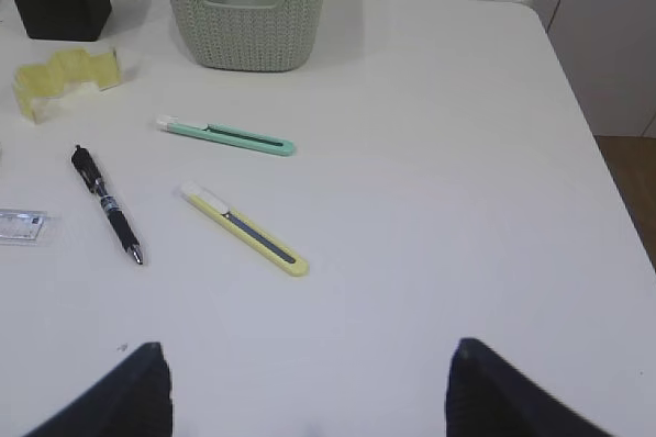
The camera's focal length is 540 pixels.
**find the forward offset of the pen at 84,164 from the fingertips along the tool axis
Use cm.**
Depth-wise, along the approach, the pen at 84,164 lies in front of the fingers by 34.7 cm.

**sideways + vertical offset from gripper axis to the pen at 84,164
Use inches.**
The alignment correction needed for the pen at 84,164 in the gripper's frame is 7.1 in left and 2.2 in down.

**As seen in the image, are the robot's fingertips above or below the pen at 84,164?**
The robot's fingertips appear below the pen at 84,164 in the image.

